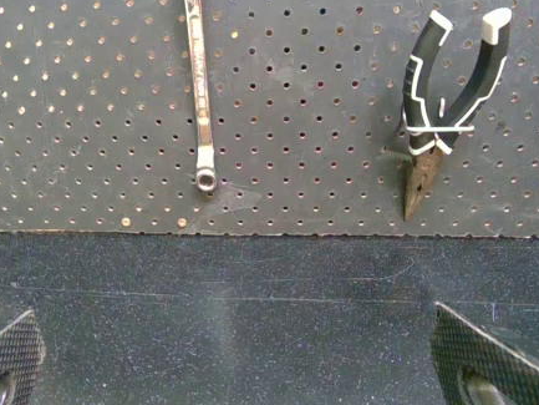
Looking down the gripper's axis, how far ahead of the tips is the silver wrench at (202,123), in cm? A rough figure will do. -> 24cm
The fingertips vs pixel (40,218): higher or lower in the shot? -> lower
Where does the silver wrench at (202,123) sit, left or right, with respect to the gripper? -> left
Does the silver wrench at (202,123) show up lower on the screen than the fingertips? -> no
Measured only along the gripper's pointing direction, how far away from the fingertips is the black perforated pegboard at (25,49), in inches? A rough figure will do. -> 10in
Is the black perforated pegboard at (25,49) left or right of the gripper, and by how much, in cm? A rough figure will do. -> 18cm left
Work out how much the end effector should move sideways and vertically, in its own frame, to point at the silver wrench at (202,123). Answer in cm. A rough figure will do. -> 3cm left, 3cm down
